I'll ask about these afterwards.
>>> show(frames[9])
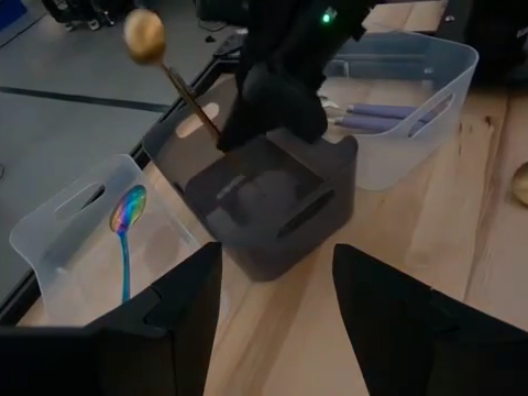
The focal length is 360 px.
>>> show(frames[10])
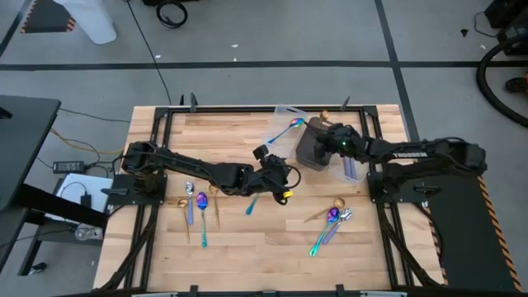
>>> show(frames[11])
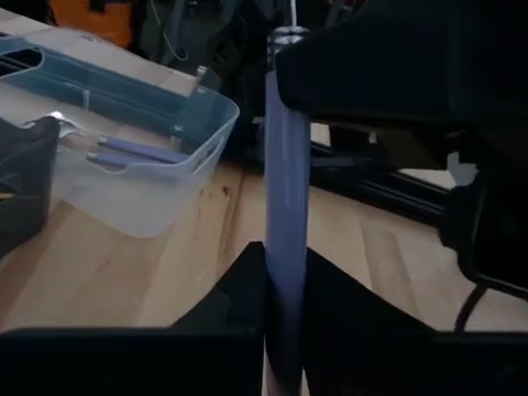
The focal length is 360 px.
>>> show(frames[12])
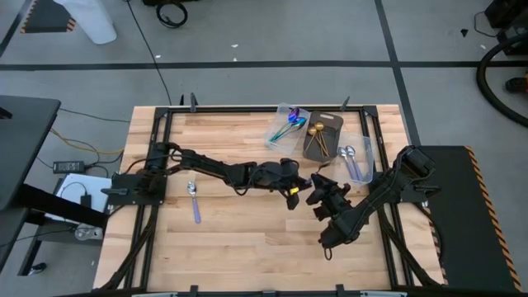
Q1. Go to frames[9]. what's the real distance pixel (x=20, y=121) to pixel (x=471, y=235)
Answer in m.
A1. 3.194

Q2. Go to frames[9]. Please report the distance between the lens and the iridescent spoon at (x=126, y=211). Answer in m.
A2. 0.363

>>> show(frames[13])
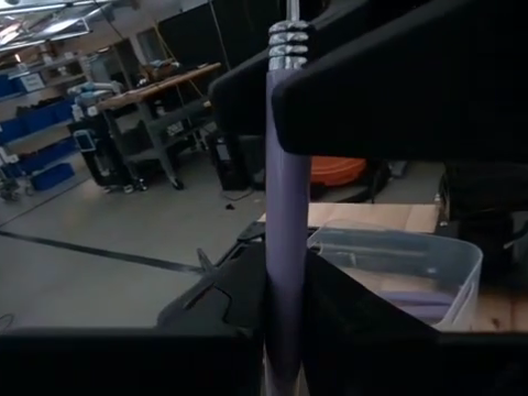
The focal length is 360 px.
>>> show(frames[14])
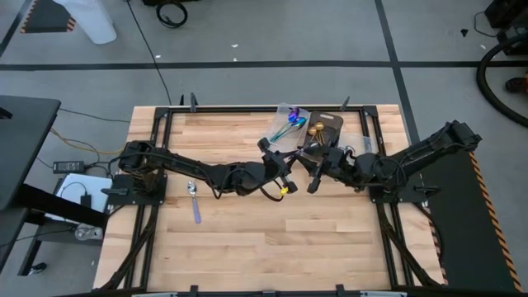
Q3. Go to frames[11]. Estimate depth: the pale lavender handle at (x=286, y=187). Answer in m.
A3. 0.079

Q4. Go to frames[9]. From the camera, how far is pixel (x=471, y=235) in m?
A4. 0.297

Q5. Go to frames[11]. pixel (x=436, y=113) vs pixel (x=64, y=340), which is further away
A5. pixel (x=436, y=113)

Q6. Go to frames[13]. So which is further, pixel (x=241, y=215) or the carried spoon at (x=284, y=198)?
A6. pixel (x=241, y=215)

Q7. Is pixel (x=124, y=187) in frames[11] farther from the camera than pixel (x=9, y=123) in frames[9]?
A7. No.

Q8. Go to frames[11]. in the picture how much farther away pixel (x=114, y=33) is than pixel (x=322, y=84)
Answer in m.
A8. 2.057

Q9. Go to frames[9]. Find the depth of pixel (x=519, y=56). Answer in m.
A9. 0.368

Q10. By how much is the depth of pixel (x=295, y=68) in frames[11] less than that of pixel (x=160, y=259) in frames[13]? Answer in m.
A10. 2.403

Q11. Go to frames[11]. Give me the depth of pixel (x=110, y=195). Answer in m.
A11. 0.301

